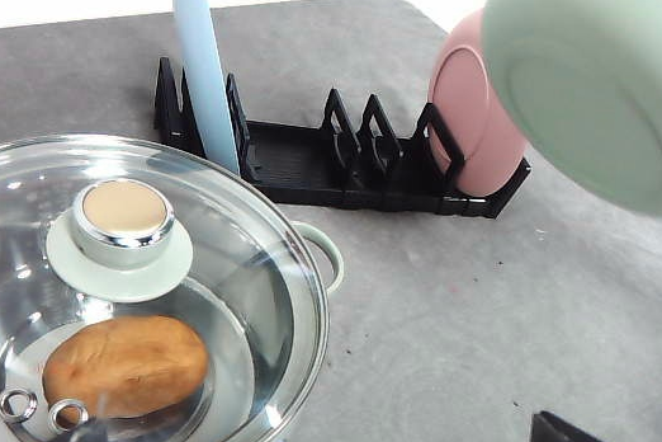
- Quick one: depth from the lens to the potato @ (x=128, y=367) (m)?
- 0.335 m
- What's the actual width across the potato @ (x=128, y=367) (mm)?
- 61 mm
